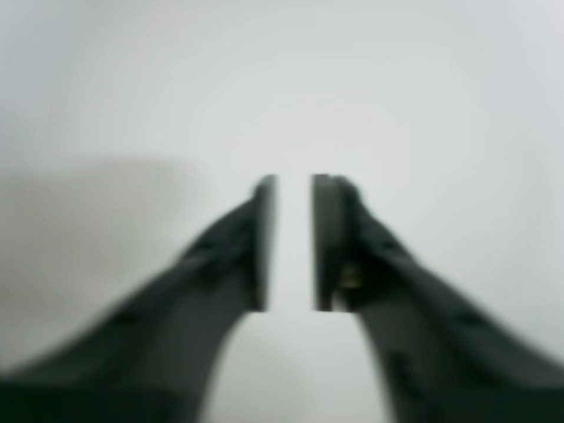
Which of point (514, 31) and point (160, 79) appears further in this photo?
point (160, 79)

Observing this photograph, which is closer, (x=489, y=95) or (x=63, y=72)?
(x=489, y=95)

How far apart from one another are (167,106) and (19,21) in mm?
131

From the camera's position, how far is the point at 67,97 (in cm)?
23.3

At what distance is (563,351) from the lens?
0.16m

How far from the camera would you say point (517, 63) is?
14.6cm

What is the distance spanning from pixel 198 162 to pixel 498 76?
0.571ft

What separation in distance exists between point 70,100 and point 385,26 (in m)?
0.21

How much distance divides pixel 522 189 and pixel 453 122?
49 millimetres

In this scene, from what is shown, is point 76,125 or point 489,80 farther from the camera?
point 76,125

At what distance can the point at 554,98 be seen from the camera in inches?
5.65

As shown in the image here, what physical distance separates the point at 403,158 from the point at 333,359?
5.24 inches

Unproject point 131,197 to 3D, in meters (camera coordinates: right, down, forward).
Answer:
(-0.104, -0.010, 0.230)

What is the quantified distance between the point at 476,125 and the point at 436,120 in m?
0.02

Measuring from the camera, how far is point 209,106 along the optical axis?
7.91 inches

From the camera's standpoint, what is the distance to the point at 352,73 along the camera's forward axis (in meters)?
0.17

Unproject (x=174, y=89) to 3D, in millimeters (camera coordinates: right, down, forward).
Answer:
(-67, -77, 206)

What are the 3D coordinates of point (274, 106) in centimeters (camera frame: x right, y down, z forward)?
(-0.4, -6.2, 18.8)

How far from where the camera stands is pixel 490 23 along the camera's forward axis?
147 mm

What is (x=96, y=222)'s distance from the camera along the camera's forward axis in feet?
0.80

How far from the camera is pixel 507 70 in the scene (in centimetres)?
14.8
